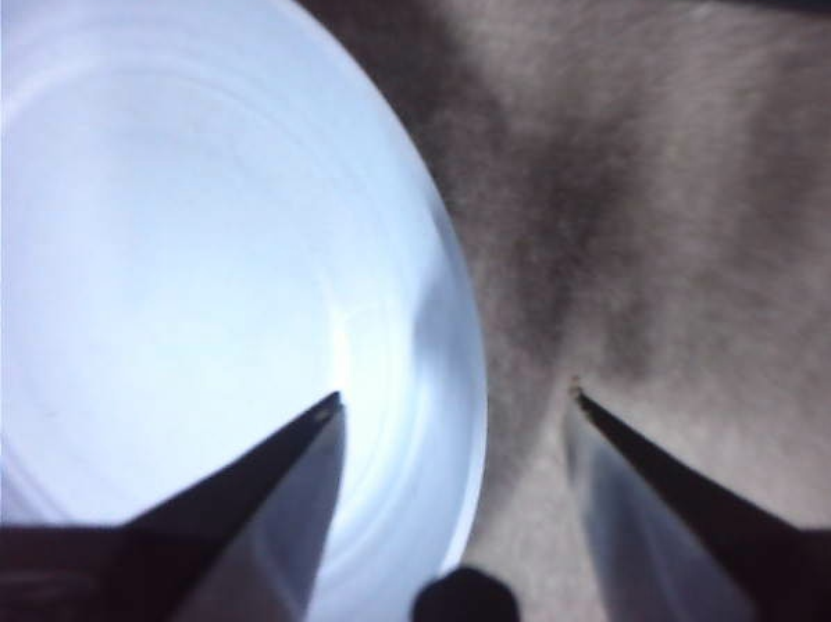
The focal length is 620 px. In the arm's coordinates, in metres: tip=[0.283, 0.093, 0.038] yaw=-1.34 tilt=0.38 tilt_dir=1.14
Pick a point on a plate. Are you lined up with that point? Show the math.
Plate: at (167, 232)
Where the gripper would land: (477, 416)
Gap right in the picture ≈ -0.089 m
Gap up in the picture ≈ 0.035 m
Picture right, in the arm's axes = (cos(yaw), sin(yaw)) = (cos(-1.34), sin(-1.34)) = (0.229, -0.973)
Picture up, in the arm's axes = (-sin(yaw), cos(yaw)) = (0.973, 0.229)
Move = gap right × picture right + gap up × picture up = -0.089 × (0.229, -0.973) + 0.035 × (0.973, 0.229) = (0.014, 0.095) m
Target = tip + move = (0.283, 0.093) + (0.014, 0.095) = (0.297, 0.188) m
Length of the move = √(0.014² + 0.095²) = 0.096 m
Lined up (within 0.02 m)? 0.096 ≥ 0.02, so no
